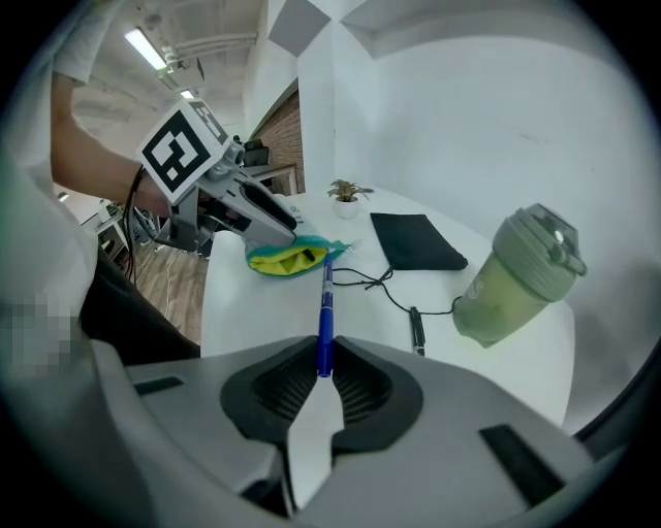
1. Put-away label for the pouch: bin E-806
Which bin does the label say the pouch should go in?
Bin E-806
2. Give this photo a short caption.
Tabletop items seen from a gripper camera
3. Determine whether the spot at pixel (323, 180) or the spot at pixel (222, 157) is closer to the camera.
the spot at pixel (222, 157)
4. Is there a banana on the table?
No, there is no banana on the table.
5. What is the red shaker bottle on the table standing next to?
The shaker bottle is green, not red, and it stands near a black pen on a cord.
